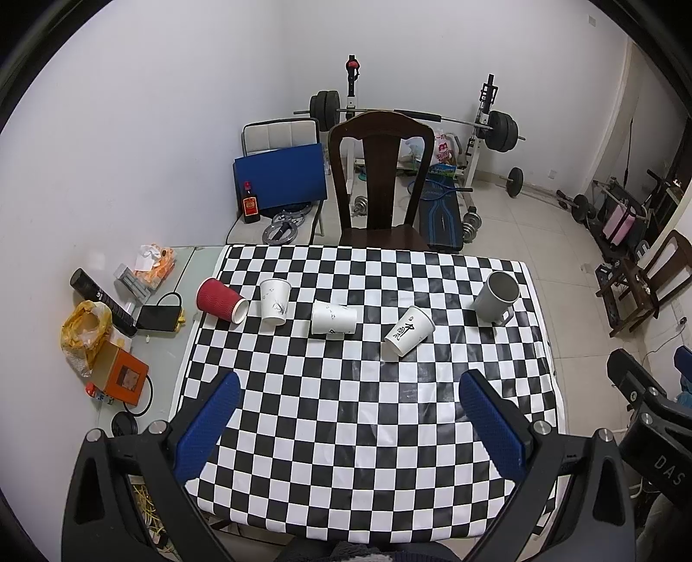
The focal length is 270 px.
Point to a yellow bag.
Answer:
(82, 333)

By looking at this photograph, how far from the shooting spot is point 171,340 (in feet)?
1.82

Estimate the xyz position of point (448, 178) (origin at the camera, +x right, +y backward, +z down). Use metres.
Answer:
(0.775, -1.837, -0.897)

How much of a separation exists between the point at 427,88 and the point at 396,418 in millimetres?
2260

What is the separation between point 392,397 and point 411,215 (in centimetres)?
92.5

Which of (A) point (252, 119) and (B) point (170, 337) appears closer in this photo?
(B) point (170, 337)

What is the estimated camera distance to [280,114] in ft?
5.01

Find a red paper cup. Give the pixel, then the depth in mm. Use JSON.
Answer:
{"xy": [222, 300], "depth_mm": 538}

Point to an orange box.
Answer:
(123, 376)

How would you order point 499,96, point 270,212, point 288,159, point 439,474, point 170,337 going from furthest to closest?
point 499,96
point 270,212
point 288,159
point 170,337
point 439,474

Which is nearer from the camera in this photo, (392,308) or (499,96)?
(392,308)

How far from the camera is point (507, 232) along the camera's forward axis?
1.83 m

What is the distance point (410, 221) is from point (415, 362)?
857mm

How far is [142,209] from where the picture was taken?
1.921 feet

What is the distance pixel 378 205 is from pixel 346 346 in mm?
761

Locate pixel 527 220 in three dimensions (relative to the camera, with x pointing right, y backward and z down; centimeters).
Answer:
(160.4, -193.7, -65.7)

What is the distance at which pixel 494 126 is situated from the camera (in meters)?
1.43

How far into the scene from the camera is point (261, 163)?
112.4 centimetres

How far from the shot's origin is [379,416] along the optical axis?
1.523 ft

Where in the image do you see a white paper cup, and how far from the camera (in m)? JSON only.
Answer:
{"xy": [274, 301], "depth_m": 0.548}

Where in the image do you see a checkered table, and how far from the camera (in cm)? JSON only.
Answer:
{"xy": [346, 410], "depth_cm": 47.2}

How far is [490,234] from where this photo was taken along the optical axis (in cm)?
181.3

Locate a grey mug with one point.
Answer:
(497, 296)
